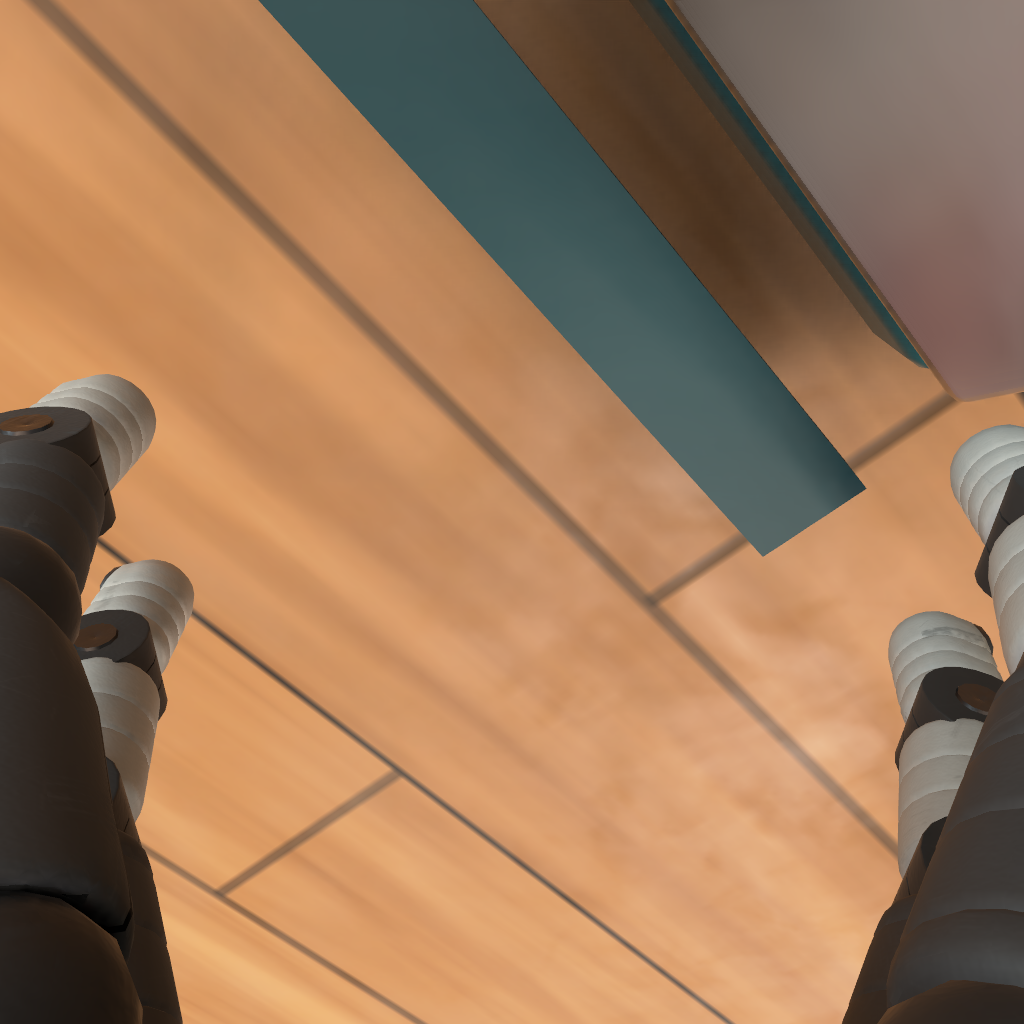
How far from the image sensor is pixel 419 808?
275 millimetres

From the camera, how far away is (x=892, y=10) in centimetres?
9.9

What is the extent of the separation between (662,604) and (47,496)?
0.171 meters

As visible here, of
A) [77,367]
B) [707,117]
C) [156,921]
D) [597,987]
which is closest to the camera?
[156,921]

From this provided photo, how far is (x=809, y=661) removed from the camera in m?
0.232

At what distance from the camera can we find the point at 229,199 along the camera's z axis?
180mm

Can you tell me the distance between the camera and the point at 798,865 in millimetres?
276

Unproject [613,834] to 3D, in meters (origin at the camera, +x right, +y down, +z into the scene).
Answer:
(0.037, 0.117, 0.275)

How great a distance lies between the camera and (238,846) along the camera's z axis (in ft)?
0.957

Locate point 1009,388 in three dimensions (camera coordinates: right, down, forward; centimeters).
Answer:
(8.7, -2.2, 13.2)

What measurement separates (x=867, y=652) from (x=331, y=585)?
0.537ft

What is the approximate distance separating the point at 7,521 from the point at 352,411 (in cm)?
12.4

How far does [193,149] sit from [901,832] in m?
0.193

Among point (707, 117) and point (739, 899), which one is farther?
point (739, 899)

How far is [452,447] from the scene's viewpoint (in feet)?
0.676

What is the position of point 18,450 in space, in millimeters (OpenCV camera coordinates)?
(-63, -8, 96)

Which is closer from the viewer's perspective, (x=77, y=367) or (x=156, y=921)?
(x=156, y=921)

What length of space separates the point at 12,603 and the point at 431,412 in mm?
139

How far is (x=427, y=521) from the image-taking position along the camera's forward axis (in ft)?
0.714

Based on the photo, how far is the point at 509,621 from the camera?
23.3cm

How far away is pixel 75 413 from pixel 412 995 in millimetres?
317

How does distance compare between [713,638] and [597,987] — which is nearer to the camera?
[713,638]

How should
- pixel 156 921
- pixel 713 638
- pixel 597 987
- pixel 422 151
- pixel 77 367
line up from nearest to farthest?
pixel 156 921 < pixel 422 151 < pixel 77 367 < pixel 713 638 < pixel 597 987
